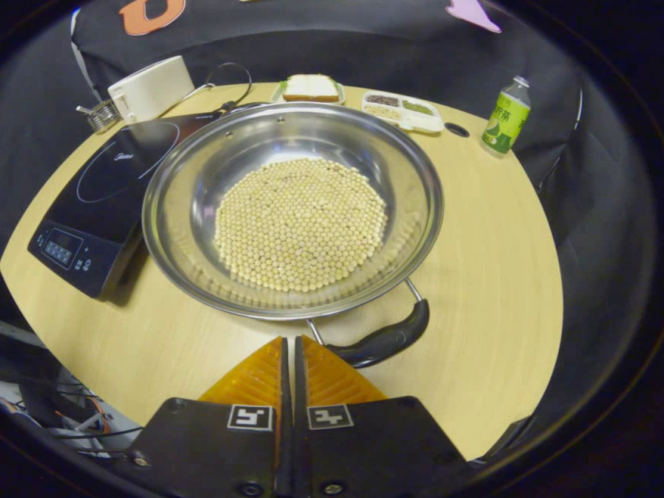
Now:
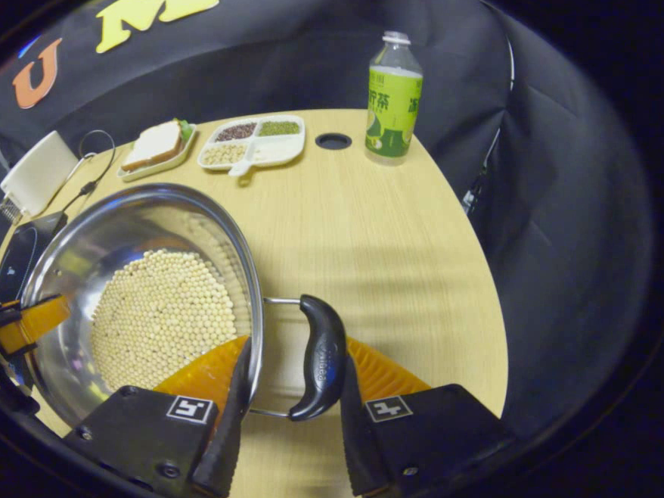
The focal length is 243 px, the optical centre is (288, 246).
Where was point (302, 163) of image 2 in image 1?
[441, 137]
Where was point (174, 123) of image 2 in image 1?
[324, 77]
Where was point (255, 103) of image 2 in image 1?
[382, 82]
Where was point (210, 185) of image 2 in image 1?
hidden
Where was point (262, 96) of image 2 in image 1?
[389, 79]
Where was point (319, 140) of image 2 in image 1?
[447, 126]
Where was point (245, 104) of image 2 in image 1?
[374, 81]
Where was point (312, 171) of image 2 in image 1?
[450, 145]
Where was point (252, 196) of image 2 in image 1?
hidden
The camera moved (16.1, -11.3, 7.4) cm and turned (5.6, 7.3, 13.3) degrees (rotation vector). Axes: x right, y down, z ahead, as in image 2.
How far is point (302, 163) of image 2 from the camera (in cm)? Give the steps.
Same point in image 1: (441, 137)
Lens distortion: too large to triangulate
Depth ≈ 31.8 cm
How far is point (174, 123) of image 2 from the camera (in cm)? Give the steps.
Same point in image 1: (324, 77)
Lens distortion: too large to triangulate
Depth ≈ 39.4 cm
